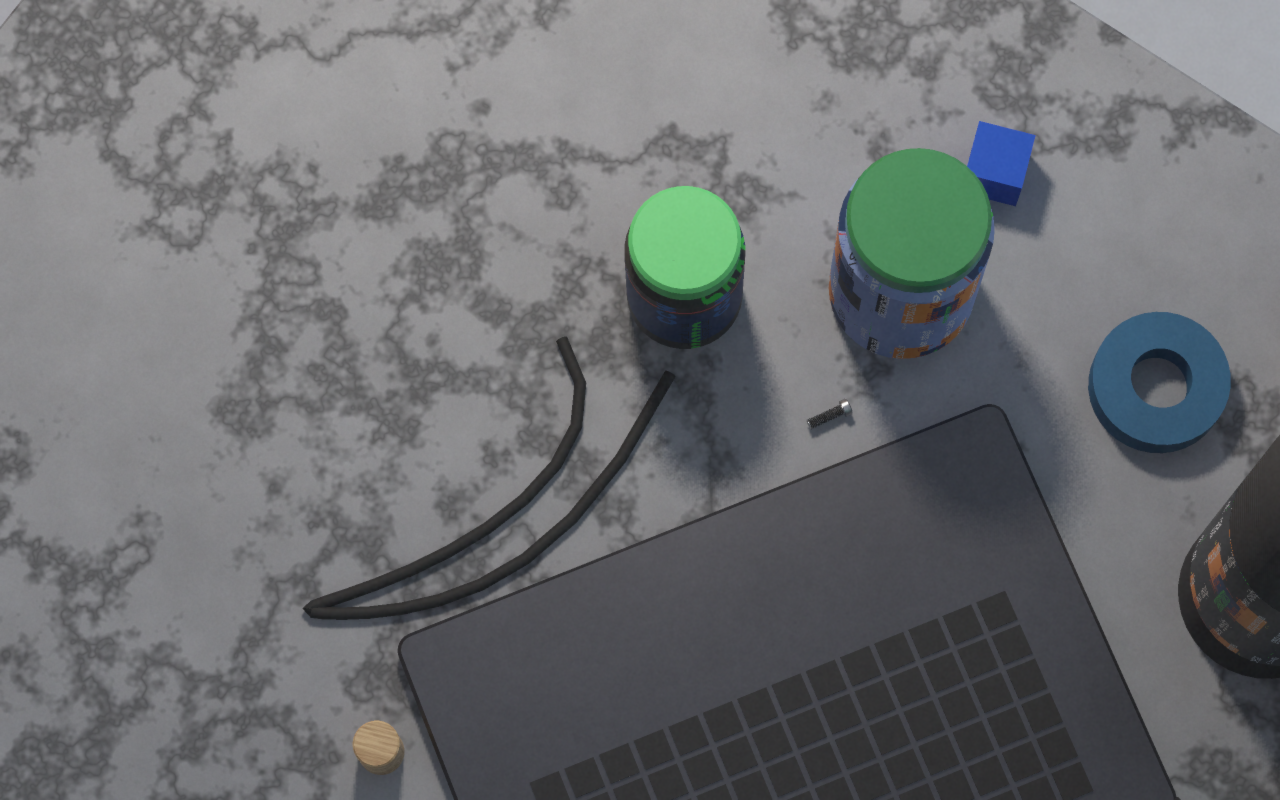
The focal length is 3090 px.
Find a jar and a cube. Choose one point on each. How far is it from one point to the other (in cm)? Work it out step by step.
Jar: at (910, 253), depth ≈ 150.9 cm
Cube: at (1000, 161), depth ≈ 162.6 cm
Offset in the image plane ≈ 7.9 cm
Depth offset = 162.6 - 150.9 = 11.7 cm
Straight-line distance = √(offset in the image plane² + depth offset²) = √(7.9² + 11.7²) = 14.1 cm
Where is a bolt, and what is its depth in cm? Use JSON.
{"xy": [831, 414], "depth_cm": 161.7}
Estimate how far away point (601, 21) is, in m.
1.681
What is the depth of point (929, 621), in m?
1.583
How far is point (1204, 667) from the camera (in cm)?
158.8
